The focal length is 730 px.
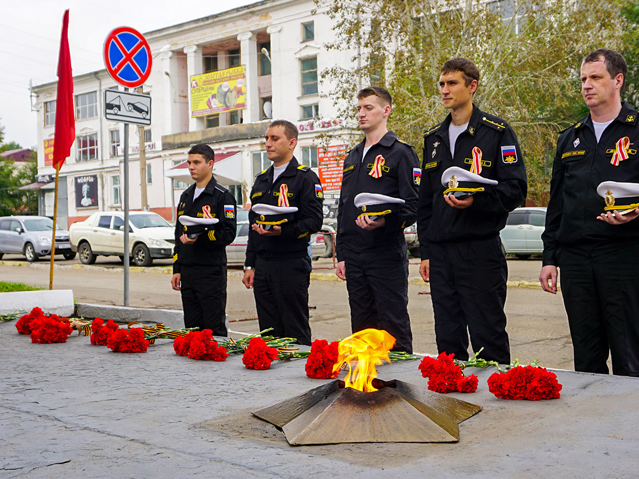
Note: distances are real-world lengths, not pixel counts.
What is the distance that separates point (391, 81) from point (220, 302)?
13965 millimetres

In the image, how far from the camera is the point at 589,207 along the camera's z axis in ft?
12.6

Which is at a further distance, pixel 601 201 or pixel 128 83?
pixel 128 83

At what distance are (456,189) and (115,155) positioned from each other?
46.5 metres

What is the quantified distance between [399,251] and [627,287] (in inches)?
63.3

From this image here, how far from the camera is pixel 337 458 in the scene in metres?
2.56

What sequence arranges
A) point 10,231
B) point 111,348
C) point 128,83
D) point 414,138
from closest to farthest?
point 111,348, point 128,83, point 414,138, point 10,231

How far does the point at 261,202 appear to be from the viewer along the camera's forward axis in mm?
5884

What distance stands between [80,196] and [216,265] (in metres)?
47.4

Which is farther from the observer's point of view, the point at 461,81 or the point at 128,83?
the point at 128,83

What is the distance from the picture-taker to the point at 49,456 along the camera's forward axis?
8.60 ft

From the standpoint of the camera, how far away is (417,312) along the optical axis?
10.6m

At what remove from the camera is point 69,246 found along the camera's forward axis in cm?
2552

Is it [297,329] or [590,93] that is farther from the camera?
[297,329]

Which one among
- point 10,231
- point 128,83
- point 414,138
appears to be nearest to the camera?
point 128,83

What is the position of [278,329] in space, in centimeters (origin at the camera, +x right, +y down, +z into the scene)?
(-33, 72, 580)

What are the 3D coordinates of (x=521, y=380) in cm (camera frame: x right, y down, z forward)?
(93, 65, 336)

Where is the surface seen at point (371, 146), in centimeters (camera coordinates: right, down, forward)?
(36, -65, 509)

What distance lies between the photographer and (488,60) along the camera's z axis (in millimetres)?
17872

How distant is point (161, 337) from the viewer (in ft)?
18.5

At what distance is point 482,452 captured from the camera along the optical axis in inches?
101

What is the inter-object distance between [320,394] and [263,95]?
39335 millimetres

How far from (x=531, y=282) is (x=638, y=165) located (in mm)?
11273
